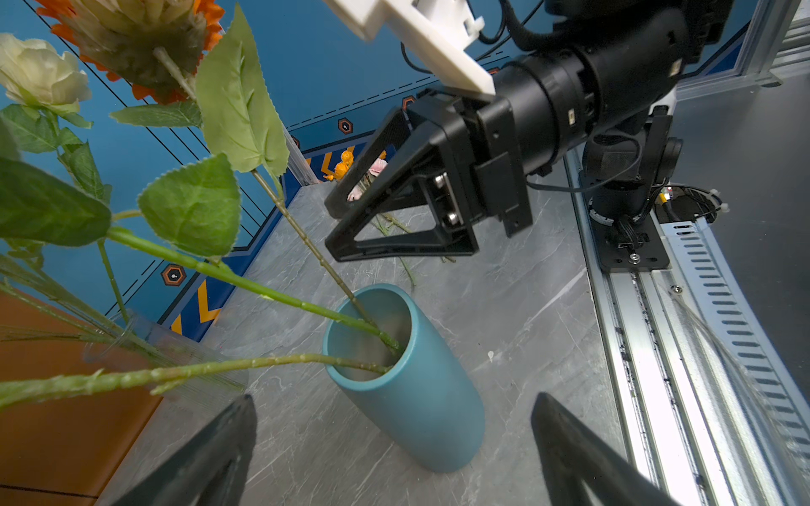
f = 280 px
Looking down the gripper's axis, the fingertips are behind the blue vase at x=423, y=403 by 2.7 inches.
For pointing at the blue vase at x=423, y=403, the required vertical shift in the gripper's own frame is down.
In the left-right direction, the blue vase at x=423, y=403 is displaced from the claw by 0.8 inches to the right.
